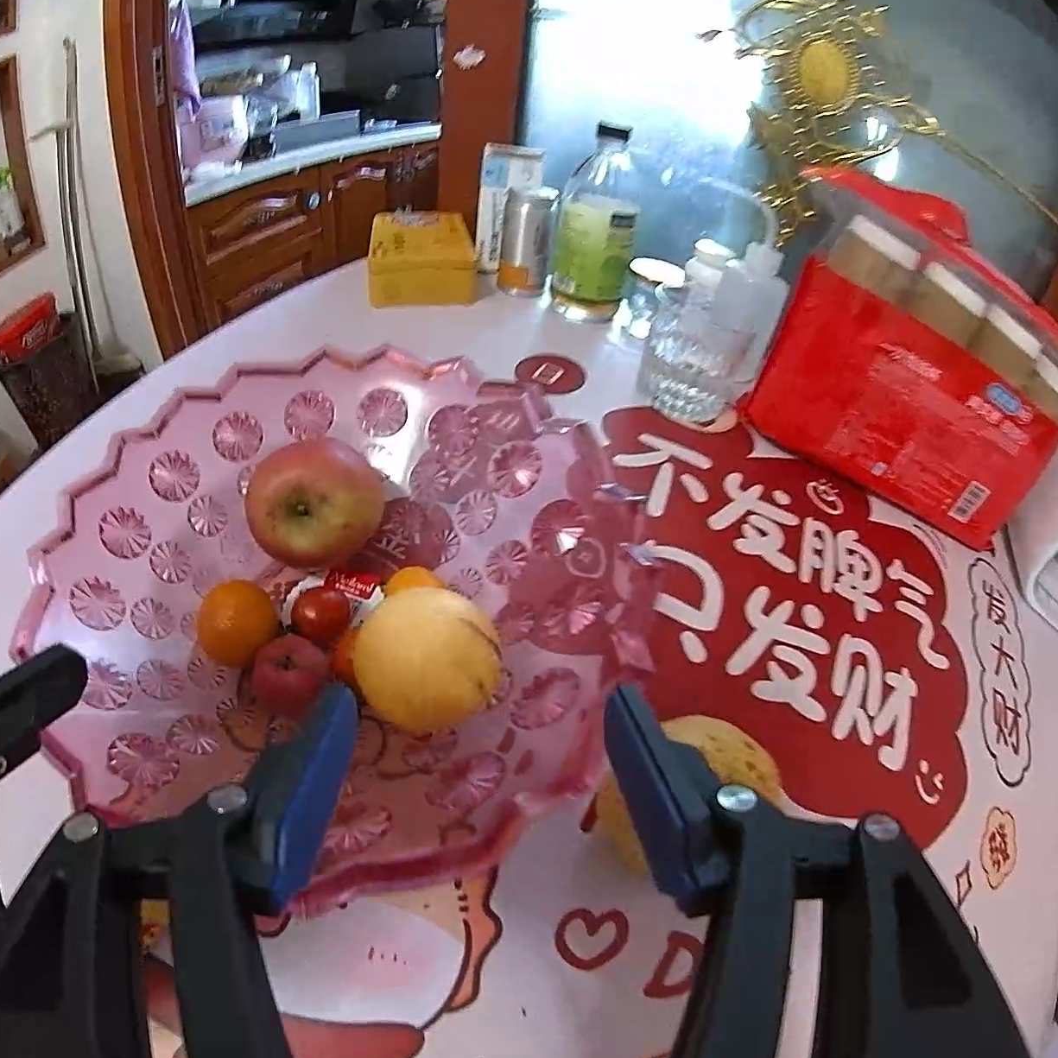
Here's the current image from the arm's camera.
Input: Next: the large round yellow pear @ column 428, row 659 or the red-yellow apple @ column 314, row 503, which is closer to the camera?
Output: large round yellow pear
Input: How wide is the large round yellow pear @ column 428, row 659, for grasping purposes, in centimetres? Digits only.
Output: 5.4
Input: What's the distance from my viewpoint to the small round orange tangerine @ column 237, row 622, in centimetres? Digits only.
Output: 20.5
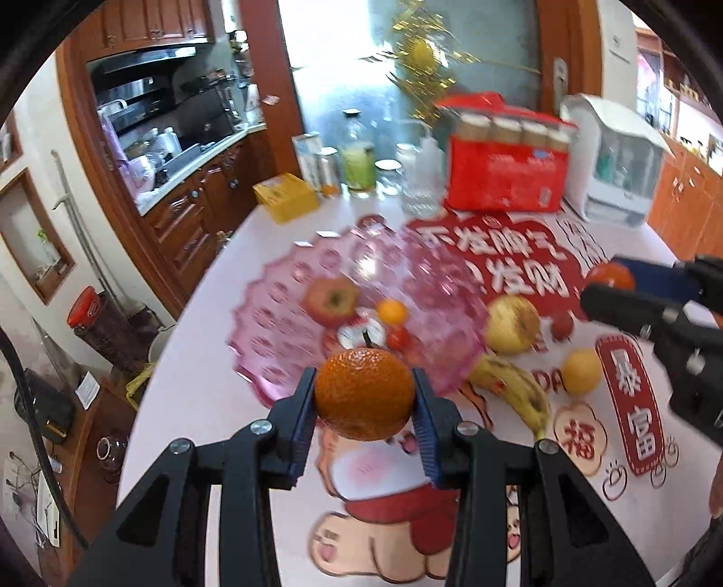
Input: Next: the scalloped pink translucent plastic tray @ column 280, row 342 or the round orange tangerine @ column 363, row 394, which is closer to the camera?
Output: round orange tangerine
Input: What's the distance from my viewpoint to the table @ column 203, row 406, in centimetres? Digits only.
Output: 29.0
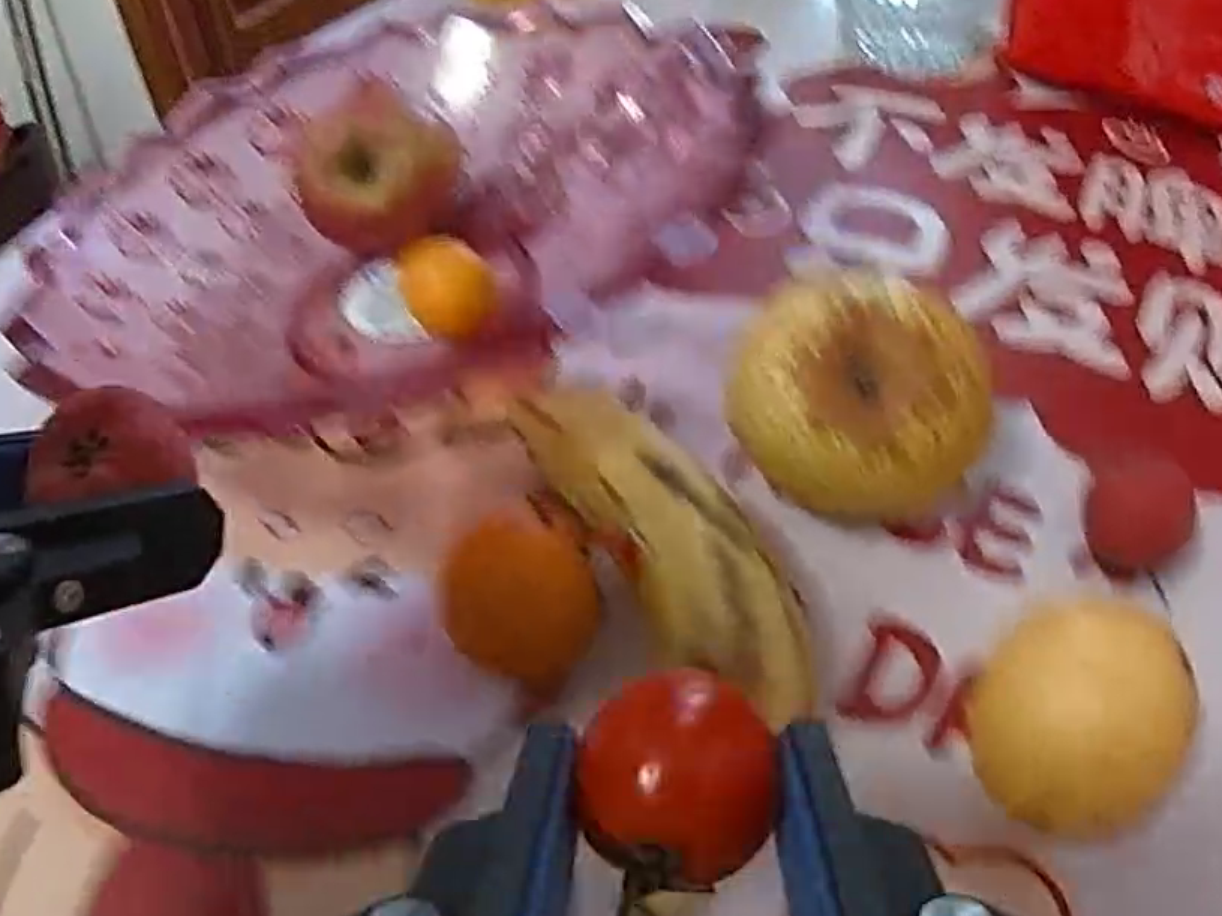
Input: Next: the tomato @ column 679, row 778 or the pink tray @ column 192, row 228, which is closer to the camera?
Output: tomato
